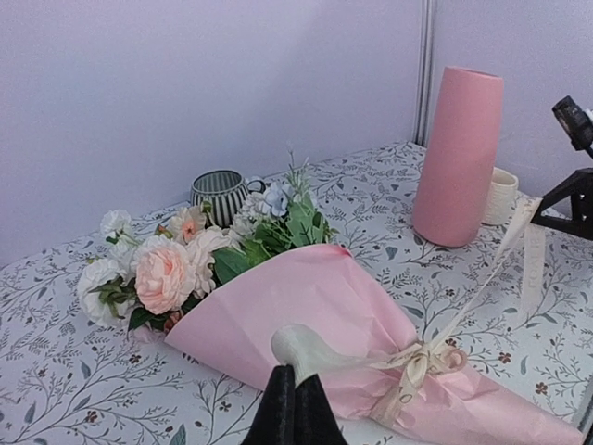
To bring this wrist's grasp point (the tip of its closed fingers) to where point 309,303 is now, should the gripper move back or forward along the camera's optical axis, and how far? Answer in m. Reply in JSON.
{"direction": "forward", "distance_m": 0.201}

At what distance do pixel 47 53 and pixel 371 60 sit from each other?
2.311 ft

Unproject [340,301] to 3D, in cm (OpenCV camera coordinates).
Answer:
(4.5, 8.1, 29.7)

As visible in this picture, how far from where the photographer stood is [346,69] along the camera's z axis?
2.258 ft

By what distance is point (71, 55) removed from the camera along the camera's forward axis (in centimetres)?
38.3

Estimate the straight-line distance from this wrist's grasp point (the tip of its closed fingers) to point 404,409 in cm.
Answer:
19.2

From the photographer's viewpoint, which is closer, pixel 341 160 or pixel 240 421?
pixel 240 421

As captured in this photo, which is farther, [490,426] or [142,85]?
[142,85]

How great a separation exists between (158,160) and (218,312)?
383 millimetres

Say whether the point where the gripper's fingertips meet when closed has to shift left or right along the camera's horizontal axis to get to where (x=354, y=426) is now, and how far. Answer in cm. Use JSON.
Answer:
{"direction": "right", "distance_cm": 5.7}

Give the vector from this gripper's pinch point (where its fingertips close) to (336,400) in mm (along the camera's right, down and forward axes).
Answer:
(37, 107, 148)

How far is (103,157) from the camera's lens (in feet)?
1.621

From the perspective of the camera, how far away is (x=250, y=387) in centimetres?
29.3

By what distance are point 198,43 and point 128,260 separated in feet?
1.310

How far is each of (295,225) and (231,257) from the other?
9.4 cm

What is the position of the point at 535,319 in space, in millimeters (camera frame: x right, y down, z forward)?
(331, 138, 330)

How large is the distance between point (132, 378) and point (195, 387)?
76mm

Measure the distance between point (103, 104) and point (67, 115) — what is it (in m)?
0.068

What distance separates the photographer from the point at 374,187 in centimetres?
65.2

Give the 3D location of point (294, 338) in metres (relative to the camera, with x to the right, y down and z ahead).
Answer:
(0.000, 0.039, 0.098)

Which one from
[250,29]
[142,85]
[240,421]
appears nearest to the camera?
[240,421]

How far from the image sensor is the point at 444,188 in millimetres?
427

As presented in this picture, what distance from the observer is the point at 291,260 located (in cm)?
32.9

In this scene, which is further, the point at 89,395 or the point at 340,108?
the point at 340,108

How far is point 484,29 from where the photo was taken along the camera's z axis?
609 mm

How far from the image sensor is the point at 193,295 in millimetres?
322

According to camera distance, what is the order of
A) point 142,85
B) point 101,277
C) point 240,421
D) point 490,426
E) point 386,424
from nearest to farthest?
1. point 490,426
2. point 386,424
3. point 240,421
4. point 101,277
5. point 142,85
